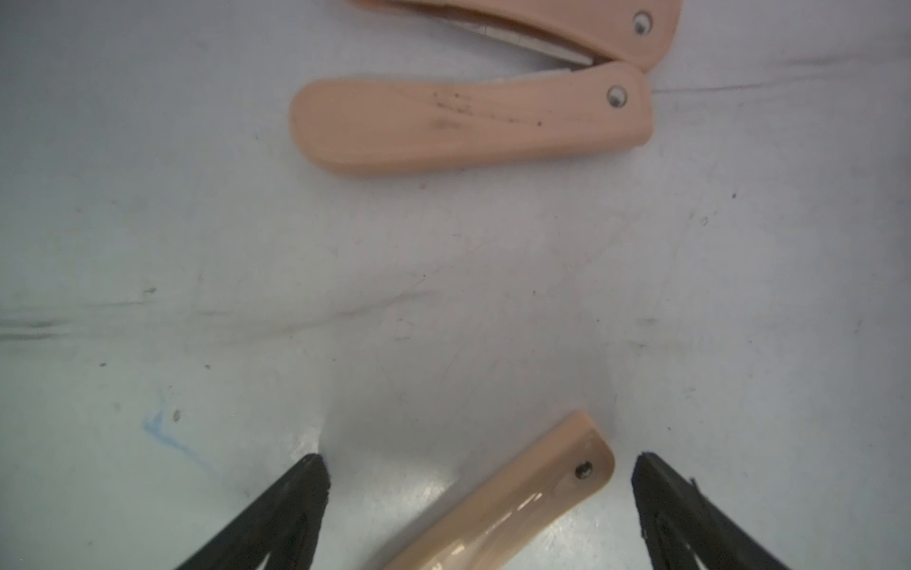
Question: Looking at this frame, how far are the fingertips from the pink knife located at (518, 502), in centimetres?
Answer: I estimate 1.8 centimetres.

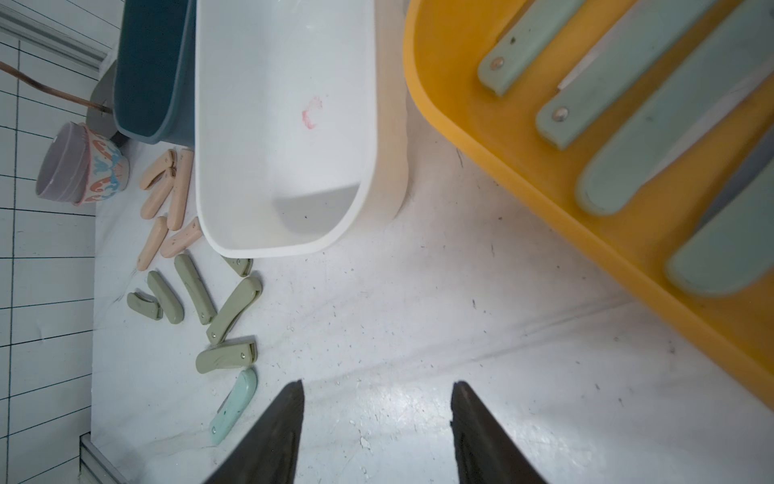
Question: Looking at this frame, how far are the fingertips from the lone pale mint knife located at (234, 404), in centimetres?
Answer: I estimate 24.1 centimetres.

